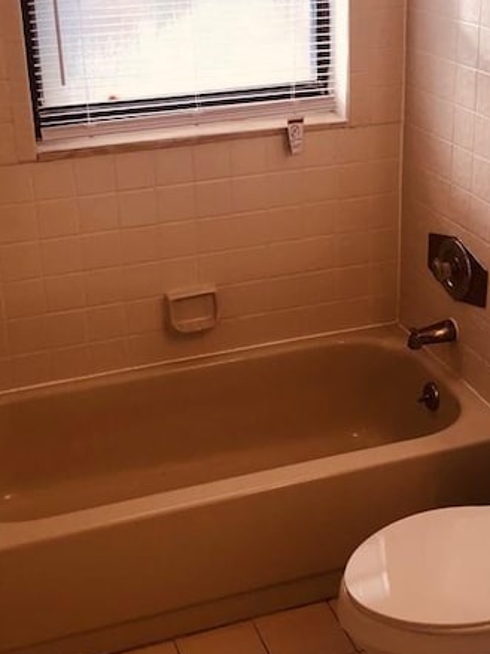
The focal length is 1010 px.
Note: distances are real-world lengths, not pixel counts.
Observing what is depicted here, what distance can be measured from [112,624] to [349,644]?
1.95ft

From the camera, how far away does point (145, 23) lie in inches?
108

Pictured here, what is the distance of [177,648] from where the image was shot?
2.59 m

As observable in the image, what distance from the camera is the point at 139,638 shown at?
2591 mm

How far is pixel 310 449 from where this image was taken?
3.18 m

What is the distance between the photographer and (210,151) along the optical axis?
2872 mm

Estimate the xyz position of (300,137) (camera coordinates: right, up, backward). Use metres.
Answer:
(0.16, 0.55, -2.91)

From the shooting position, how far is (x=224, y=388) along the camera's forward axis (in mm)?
3115

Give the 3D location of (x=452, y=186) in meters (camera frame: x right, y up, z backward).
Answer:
(0.58, 0.39, -2.79)

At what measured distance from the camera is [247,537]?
2.55 m

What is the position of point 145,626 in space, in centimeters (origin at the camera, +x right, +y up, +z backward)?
(-25, -75, -258)

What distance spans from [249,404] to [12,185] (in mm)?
988

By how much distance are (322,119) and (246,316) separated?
25.2 inches

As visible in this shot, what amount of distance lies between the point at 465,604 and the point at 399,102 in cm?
155

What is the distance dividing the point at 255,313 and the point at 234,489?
2.46 feet

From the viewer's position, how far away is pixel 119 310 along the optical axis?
298 centimetres

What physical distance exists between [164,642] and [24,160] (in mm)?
1309

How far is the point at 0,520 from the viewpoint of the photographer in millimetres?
2889
